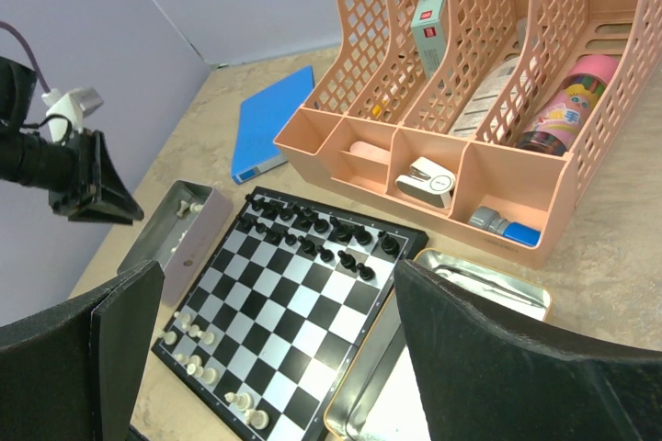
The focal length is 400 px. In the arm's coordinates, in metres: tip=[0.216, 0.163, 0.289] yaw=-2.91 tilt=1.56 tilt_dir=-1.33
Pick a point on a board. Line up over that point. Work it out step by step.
Board: pixel (298, 294)
Spot straight below the gripper: (447, 411)
Offset right in the picture ~ -0.136 m
Offset up in the picture ~ 0.146 m
Picture right, in the arm's axes = (cos(yaw), sin(yaw)) = (cos(-2.91), sin(-2.91)) = (-0.973, -0.230)
Picture up, in the arm's axes = (-sin(yaw), cos(yaw)) = (0.230, -0.973)
Move = offset right * picture right + offset up * picture up = -0.136 * (-0.973, -0.230) + 0.146 * (0.230, -0.973) = (0.166, -0.111) m
Target = tip + move = (0.216, 0.163) + (0.166, -0.111) = (0.382, 0.052) m
Distance to move = sqrt(0.166**2 + (-0.111)**2) = 0.200 m
Lined up already (within 0.02 m)? 0.200 >= 0.02, so no
